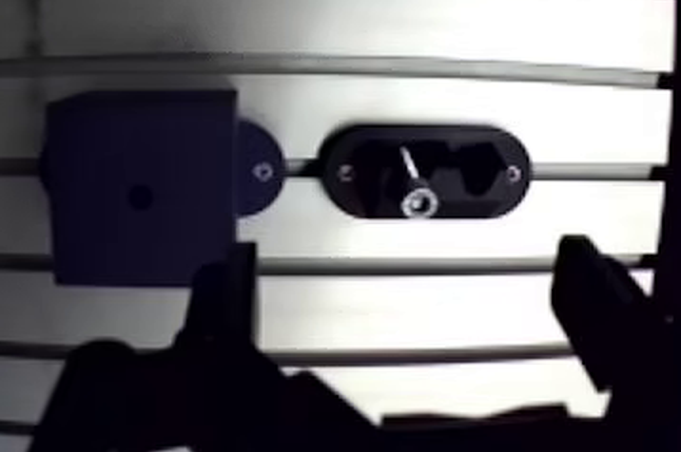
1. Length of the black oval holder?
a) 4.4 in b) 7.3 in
a
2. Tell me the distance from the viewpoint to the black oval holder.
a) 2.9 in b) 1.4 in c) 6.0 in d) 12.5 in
d
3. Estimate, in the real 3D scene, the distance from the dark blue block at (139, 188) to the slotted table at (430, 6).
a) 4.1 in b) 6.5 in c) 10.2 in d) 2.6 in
b
